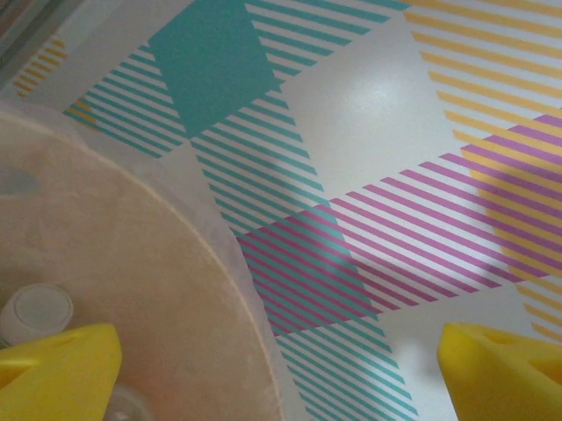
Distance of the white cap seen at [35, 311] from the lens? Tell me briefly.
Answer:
Around 0.191 m.
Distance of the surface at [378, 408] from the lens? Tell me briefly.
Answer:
Around 0.257 m.
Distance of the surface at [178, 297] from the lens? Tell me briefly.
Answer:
Around 0.187 m.
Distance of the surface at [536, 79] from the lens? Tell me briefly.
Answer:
Around 0.181 m.
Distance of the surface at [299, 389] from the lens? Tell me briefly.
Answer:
Around 0.282 m.
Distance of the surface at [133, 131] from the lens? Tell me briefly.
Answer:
Around 0.300 m.
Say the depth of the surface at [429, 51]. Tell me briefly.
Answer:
I'd estimate 0.200 m.
